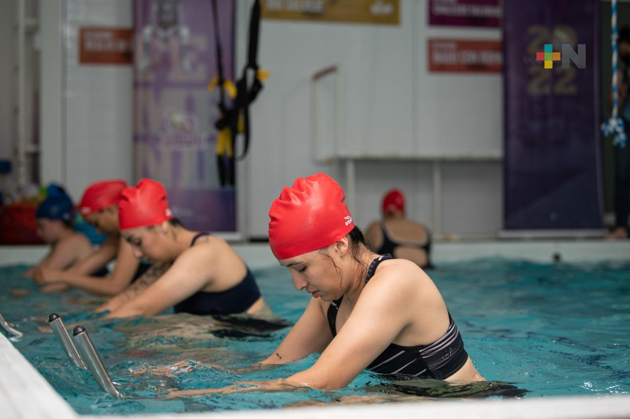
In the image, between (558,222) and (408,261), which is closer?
(408,261)

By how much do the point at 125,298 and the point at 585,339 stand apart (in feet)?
8.90

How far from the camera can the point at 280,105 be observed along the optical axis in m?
9.35

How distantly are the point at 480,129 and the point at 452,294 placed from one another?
15.3 ft

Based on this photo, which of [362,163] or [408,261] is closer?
[408,261]

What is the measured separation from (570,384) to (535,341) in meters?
0.98

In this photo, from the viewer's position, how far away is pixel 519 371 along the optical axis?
10.1 feet

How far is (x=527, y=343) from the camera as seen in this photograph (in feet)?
12.5

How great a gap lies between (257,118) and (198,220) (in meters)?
1.72

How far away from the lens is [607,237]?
8.50m

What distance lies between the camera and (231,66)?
8336 mm

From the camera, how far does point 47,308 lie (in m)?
4.84

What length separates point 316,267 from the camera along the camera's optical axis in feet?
7.22

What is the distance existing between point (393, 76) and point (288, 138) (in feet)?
5.62

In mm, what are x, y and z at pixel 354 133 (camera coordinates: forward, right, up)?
(9578, 533, 1032)

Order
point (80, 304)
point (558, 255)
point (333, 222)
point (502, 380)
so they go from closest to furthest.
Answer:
1. point (333, 222)
2. point (502, 380)
3. point (80, 304)
4. point (558, 255)

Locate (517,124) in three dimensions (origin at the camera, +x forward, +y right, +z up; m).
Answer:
(8.51, 2.45, 1.03)

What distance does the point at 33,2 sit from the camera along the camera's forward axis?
9.11 meters

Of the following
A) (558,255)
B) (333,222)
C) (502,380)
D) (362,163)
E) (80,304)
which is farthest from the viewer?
(362,163)

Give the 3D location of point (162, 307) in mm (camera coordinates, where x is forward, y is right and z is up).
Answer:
(3709, -806, -519)

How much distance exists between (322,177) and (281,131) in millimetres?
7128

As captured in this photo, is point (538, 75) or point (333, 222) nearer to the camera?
point (333, 222)

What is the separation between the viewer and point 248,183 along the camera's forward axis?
928 cm
